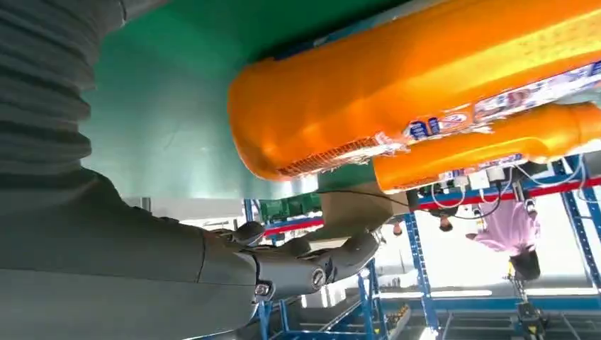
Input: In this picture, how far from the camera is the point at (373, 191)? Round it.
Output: 83 centimeters
